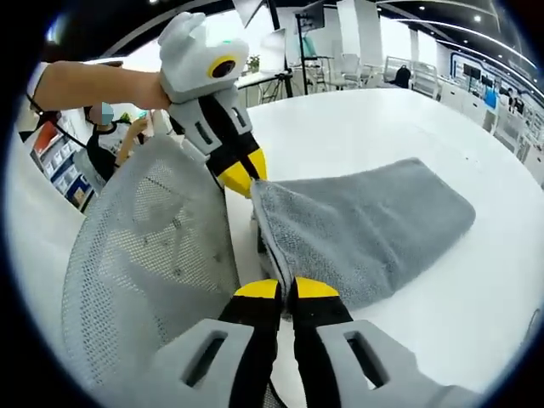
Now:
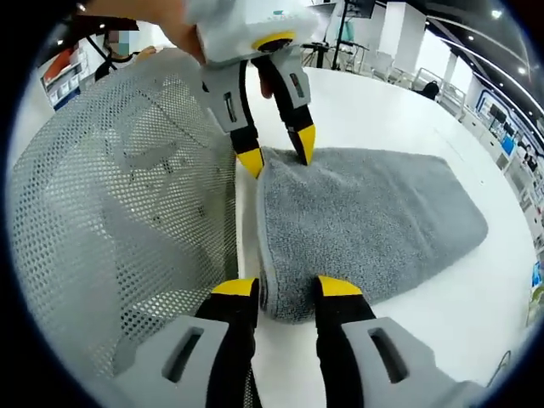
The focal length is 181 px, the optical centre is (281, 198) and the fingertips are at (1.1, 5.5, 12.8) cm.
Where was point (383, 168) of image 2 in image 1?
[351, 193]
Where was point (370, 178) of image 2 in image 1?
[339, 204]
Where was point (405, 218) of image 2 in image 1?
[374, 238]
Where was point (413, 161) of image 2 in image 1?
[381, 175]
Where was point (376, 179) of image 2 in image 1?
[344, 206]
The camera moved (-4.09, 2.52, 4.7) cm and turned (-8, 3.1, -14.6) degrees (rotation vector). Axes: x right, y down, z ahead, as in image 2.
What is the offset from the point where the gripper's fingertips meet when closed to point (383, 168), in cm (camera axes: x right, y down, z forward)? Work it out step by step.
Same point in image 1: (351, 193)
Lens distortion: too large to triangulate
Depth ≈ 19.1 cm
Right of the camera ≈ 12.3 cm
Down from the camera ≈ -3.6 cm
From the fingertips = (right, down, depth) - fingertips = (12.3, -3.6, 19.1) - (1.1, 5.5, 12.8) = (11.2, -9.1, 6.3) cm
If I closed now, would that point be between the fingertips? no
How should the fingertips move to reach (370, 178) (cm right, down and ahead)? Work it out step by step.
Same point in image 1: (339, 204)
Lens distortion: too large to triangulate
Depth ≈ 18.4 cm
Right of the camera ≈ 9.9 cm
Down from the camera ≈ -2.3 cm
From the fingertips = (right, down, depth) - fingertips = (9.9, -2.3, 18.4) - (1.1, 5.5, 12.8) = (8.8, -7.8, 5.6) cm
If I closed now, would that point be between the fingertips? no
